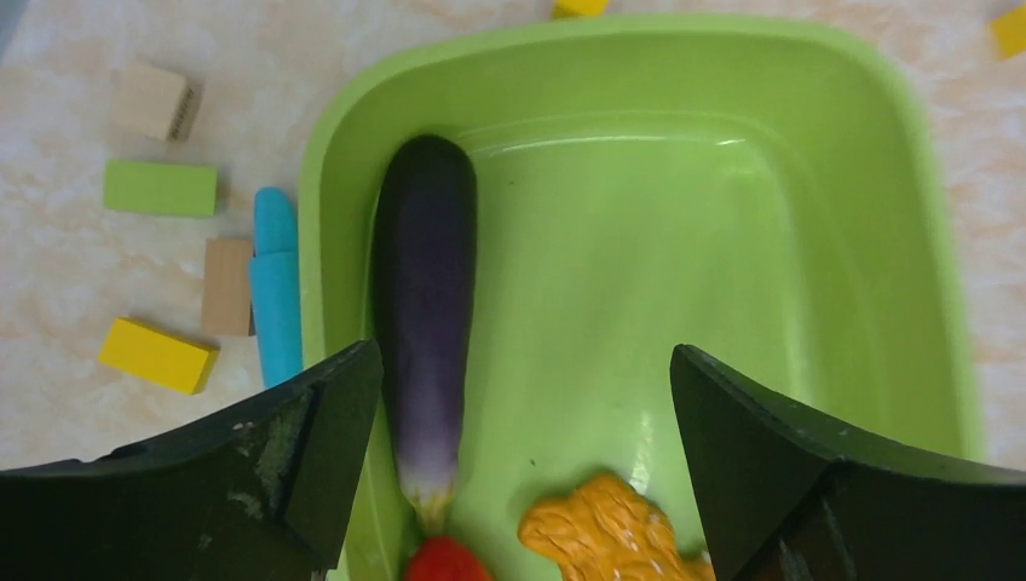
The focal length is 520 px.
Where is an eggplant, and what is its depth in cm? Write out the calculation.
Location: (425, 315)
Edge pixels: (418, 514), (426, 136)
Size in pixels = √((426 - 418)² + (514 - 136)²) = 378 px
Physical size ≈ 18.9 cm
Distance from the camera = focal length × physical size / size in pixels = 520 × 18.9 / 378 = 26.0 cm
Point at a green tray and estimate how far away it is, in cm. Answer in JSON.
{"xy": [750, 243], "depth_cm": 30.1}
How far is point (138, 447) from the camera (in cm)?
7.8
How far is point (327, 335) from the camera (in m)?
0.208
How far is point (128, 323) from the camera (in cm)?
26.4
